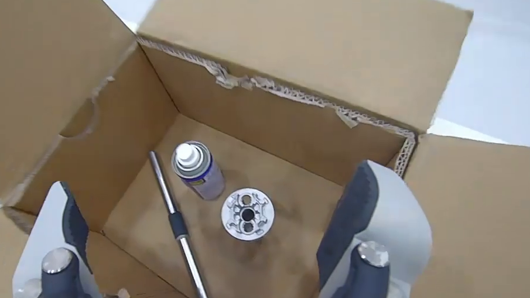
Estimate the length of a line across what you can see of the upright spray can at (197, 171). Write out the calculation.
Real size ≈ 4.0 cm
Endpoints: (181, 180), (215, 162)
Size in pixels = √((215 - 181)² + (180 - 162)²) = 38 px
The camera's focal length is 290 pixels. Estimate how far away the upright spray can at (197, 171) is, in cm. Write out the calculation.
Distance from the camera = focal length × real size / size in pixels = 290 × 4.0 / 38 = 30.5 cm
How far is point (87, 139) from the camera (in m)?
0.323
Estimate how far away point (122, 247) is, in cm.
38.1
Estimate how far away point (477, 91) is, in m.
1.024
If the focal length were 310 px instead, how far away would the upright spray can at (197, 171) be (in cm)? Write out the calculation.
Distance from the camera = focal length × real size / size in pixels = 310 × 4.0 / 38 = 32.6 cm
